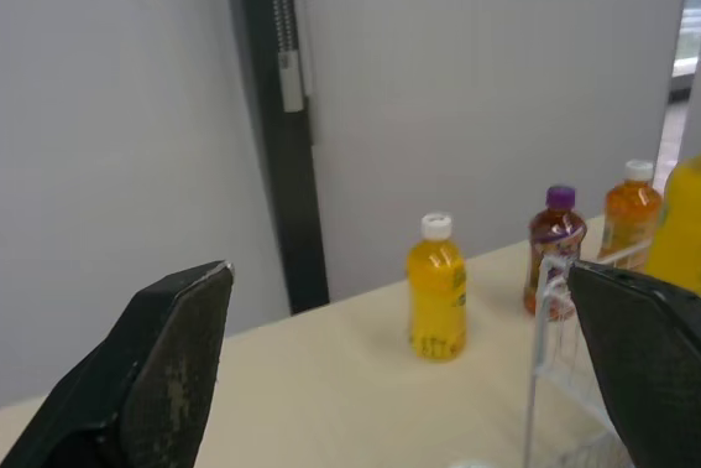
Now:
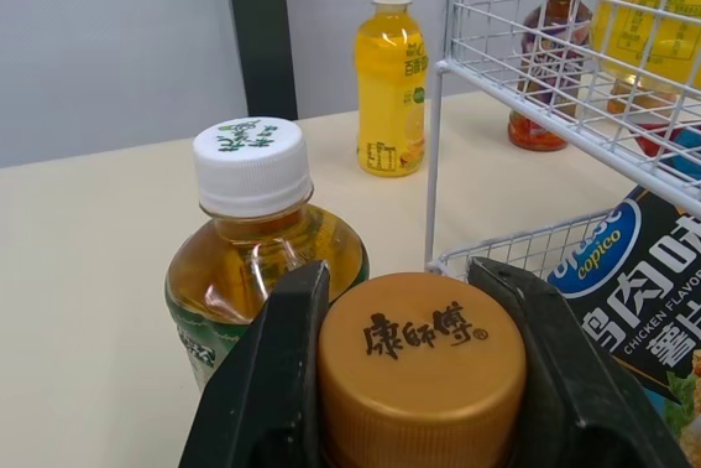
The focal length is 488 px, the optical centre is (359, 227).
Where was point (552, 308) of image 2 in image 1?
on the gripper
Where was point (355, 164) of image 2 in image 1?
[410, 350]
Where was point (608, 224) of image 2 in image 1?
hidden
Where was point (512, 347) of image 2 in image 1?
out of view
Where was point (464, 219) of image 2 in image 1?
[515, 403]
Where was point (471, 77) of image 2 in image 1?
[555, 374]
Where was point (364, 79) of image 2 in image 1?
[417, 292]
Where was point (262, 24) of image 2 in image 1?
[296, 212]
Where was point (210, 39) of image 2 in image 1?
[251, 227]
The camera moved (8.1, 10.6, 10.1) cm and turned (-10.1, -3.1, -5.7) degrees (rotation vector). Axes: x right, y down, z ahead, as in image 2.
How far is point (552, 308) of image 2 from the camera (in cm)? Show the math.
Same point in image 1: it moves with the camera, so can't triangulate
Estimated depth ≈ 7.4 cm
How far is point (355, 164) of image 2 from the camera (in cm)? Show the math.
Same point in image 1: (410, 350)
Lens distortion: small
With the camera's turn undone = (410, 350) rotated by (10.1, 3.1, 5.7) degrees = (427, 268)
Shift in y = 268 - 164 = 104 px
Pixels from centre = 268 - 227 = 41 px
Depth = (focal length · move down - pixels from centre · move ahead) / shift = (488 · 10.6 - 41 · 10.1) / 104 = (5172.8 - 414.1) / 104 = 4758.7 / 104 = 45.8 cm
